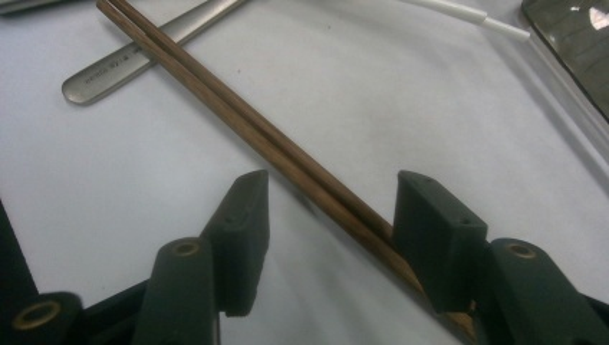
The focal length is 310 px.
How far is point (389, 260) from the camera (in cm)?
11.7
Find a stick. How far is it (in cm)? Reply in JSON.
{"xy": [339, 203], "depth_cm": 12.1}
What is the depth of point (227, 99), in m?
0.126
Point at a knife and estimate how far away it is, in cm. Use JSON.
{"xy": [92, 84], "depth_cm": 12.1}
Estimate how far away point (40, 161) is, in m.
0.113
